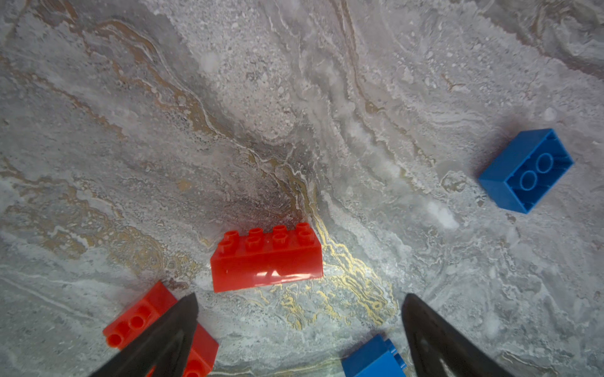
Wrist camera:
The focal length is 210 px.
Input: I need the image direction: is the blue brick seen at (376, 360) up or down from the long red lego seen at (259, 259) in this shot?
Output: down
Input: Keeping the blue brick seen at (376, 360) still, would the gripper need to go left to be in line with it?
Output: no
Input: is the long red lego seen at (259, 259) sitting to the right of the fingers?
Output: no
